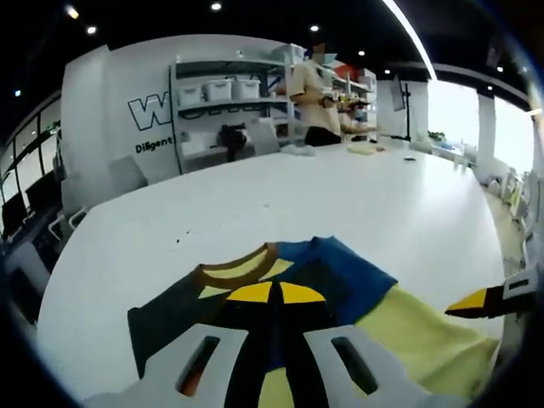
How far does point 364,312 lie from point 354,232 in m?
0.178

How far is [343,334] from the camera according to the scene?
1.93 inches

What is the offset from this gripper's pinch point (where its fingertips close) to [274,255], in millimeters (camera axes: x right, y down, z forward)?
(0, 30, 148)

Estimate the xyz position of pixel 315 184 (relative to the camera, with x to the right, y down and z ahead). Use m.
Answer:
(0.125, -0.062, 0.564)

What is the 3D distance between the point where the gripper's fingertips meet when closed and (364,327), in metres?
0.137

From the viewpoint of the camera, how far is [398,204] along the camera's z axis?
1.328 feet

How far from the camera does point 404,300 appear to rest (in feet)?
0.523

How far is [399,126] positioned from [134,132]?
5540 millimetres

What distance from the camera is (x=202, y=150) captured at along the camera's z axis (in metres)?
1.818

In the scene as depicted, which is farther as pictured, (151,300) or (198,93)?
(198,93)

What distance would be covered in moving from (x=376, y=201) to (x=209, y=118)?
2.483 meters

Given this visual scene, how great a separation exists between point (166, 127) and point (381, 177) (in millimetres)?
2448

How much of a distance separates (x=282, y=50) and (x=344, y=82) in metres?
1.476

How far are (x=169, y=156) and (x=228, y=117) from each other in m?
1.021

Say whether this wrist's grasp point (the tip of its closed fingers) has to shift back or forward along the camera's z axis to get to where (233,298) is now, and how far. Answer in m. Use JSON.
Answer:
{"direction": "back", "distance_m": 0.043}

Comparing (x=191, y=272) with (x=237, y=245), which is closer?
(x=191, y=272)

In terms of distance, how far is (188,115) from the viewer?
80.09 inches

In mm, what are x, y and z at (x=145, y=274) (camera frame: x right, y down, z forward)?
(-228, 124, 237)

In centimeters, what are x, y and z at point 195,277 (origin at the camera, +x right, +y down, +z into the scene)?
(-12.1, 11.0, 23.4)

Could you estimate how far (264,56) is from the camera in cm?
228.9

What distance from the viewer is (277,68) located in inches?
83.80

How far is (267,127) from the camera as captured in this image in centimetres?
193.7

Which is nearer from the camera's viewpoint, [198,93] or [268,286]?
[268,286]

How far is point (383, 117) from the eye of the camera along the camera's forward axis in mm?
3909

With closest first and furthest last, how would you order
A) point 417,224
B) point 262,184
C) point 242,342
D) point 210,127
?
1. point 242,342
2. point 417,224
3. point 262,184
4. point 210,127

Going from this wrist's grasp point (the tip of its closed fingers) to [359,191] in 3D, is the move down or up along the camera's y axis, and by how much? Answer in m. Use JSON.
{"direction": "up", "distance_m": 0.085}

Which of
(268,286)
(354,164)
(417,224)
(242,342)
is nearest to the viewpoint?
(242,342)
